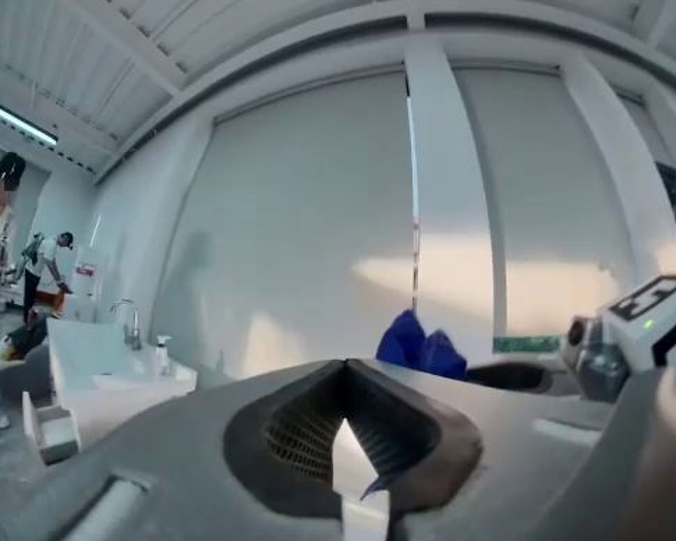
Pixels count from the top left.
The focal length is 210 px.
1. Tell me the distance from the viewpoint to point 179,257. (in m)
1.158 m
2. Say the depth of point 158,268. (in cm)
117.8 cm
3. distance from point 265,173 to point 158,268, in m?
0.971 m
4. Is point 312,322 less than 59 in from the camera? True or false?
true
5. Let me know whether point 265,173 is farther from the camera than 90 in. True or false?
false
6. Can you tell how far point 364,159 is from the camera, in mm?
857 mm
